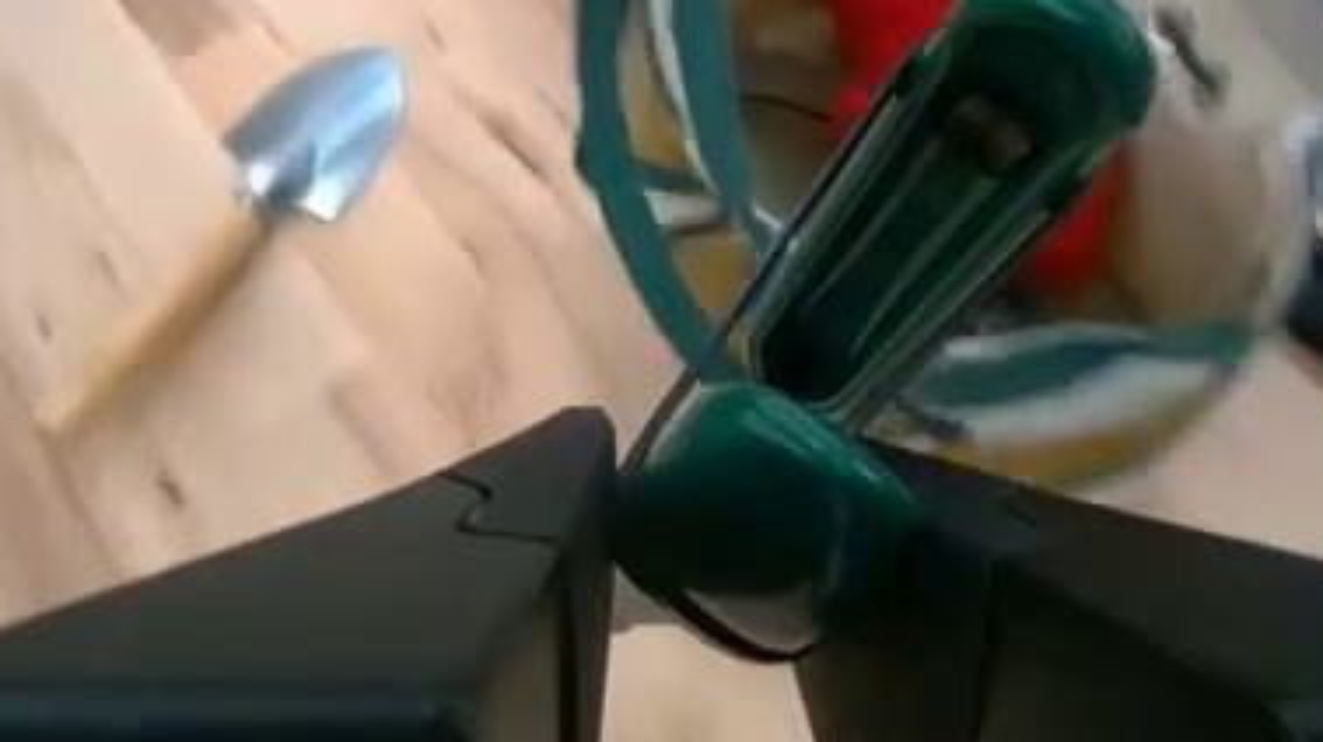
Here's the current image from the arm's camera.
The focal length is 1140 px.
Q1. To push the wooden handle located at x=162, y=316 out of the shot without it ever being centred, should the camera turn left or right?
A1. Right

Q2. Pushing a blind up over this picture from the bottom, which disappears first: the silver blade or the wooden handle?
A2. The wooden handle

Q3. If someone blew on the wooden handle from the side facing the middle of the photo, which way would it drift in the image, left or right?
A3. Left

